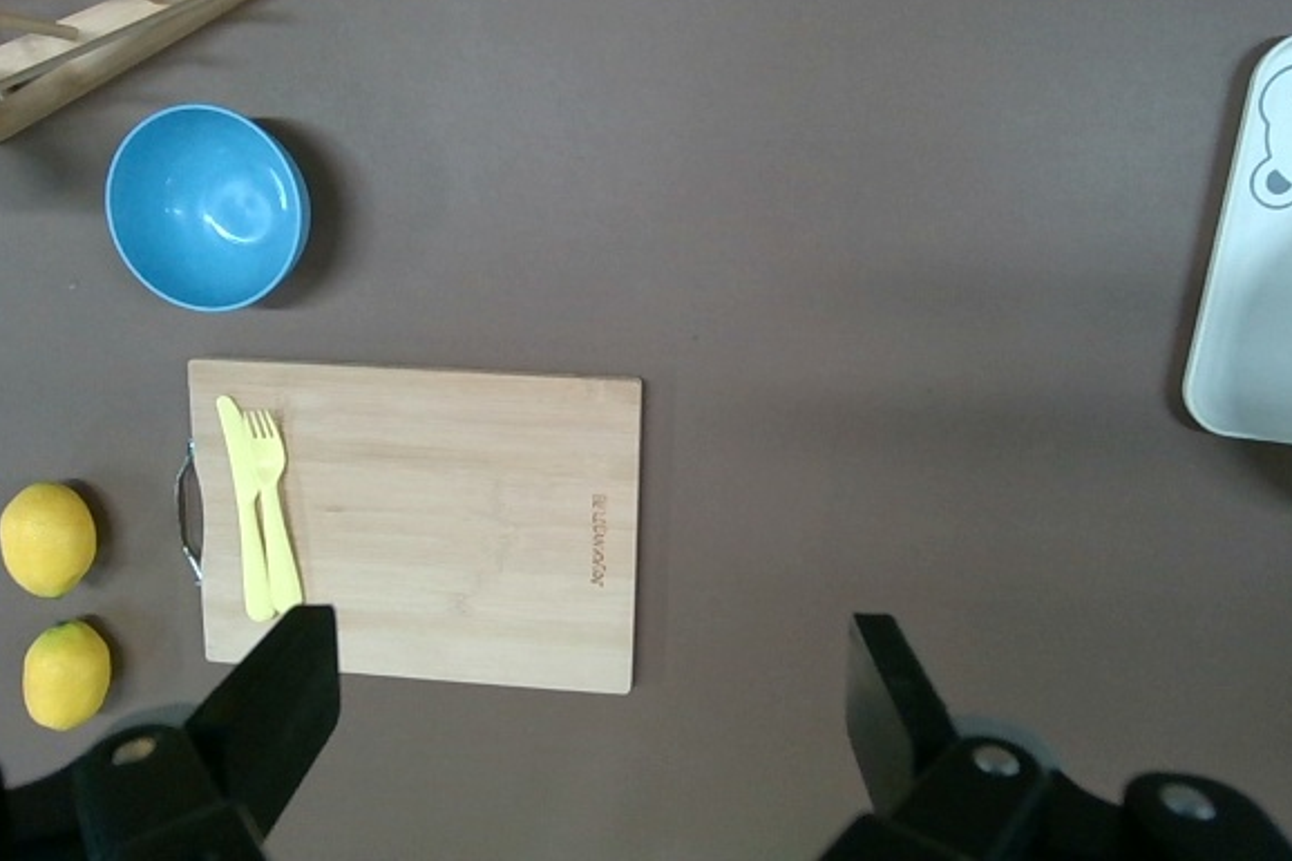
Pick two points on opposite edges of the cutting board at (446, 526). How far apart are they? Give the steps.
True size ≈ 32.5 cm
Edges: (204, 515), (635, 536)
Size in the image = √((635 − 204)² + (536 − 515)²) = 432 px
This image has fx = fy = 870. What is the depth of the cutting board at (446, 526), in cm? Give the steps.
Distance from the camera = focal length × true size ÷ size in the image = 870 × 32.5 ÷ 432 = 65.5 cm
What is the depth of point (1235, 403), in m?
0.585
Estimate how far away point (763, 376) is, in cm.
61.1
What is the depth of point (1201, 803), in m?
0.094
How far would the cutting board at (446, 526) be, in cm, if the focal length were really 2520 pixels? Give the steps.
Distance from the camera = focal length × true size ÷ size in the image = 2520 × 32.5 ÷ 432 = 189.6 cm
